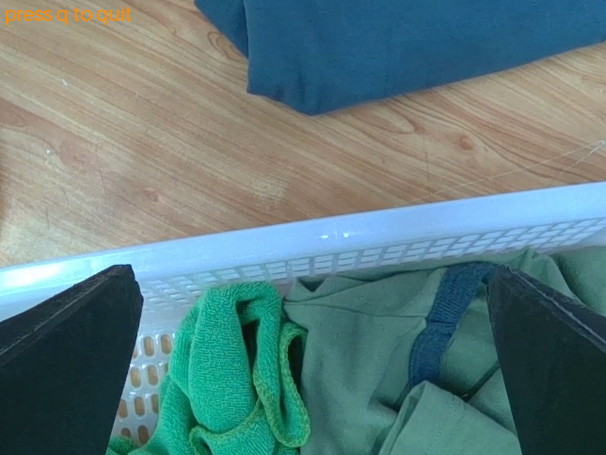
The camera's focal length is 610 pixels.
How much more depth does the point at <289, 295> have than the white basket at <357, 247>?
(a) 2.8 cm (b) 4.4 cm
(b)
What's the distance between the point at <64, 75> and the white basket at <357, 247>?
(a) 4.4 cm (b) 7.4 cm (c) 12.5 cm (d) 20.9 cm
(d)
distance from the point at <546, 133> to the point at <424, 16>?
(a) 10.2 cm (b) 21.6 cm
(a)
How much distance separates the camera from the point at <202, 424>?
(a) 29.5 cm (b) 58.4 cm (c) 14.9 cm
(a)
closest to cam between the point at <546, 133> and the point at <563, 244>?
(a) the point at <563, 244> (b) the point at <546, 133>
(a)
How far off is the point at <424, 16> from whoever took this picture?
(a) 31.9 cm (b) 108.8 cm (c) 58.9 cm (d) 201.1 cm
(a)
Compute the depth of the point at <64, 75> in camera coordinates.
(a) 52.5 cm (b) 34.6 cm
(b)
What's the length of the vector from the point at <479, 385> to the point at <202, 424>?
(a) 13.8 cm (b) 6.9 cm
(a)
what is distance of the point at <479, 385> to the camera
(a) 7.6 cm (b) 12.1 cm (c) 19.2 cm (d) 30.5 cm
(d)
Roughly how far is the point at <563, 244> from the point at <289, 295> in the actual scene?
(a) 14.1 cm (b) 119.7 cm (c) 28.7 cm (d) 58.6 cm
(a)
